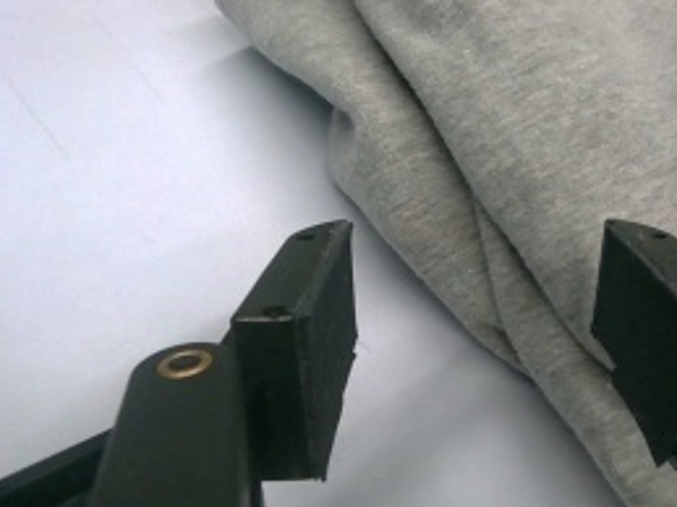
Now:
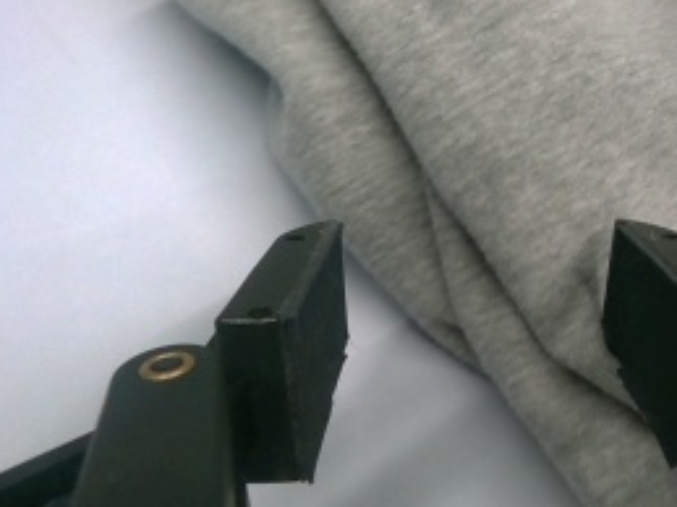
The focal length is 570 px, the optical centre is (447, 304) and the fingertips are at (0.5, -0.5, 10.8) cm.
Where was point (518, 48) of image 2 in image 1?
[552, 89]
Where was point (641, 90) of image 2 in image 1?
[658, 124]
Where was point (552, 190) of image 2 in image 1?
[580, 203]
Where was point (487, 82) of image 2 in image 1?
[525, 115]
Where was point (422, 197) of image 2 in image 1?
[472, 213]
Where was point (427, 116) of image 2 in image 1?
[474, 144]
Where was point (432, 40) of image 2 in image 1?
[479, 80]
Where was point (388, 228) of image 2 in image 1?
[441, 239]
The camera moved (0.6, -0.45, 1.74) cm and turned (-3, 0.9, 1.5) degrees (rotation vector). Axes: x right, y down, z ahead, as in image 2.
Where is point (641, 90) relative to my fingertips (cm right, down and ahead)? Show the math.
Match in image 1: (658, 124)
Lens distortion: small
With the camera's turn undone = (658, 124) rotated by (3, -0.9, -1.5) degrees = (646, 86)
Shift in x = 646 − 641 = 5 px, too small to triangulate
Depth ≈ 12.7 cm
Right of the camera = (x − centre x) × depth ÷ focal length = (641 − 447) × 12.7 ÷ 570 = 4.3 cm
Down from the camera = (y − centre y) × depth ÷ focal length = (90 − 304) × 12.7 ÷ 570 = -4.8 cm
Offset = (right, down, depth) − fingertips = (4.3, -4.8, 12.7) − (0.5, -0.5, 10.8) = (3.8, -4.3, 1.9) cm
Between the fingers? no
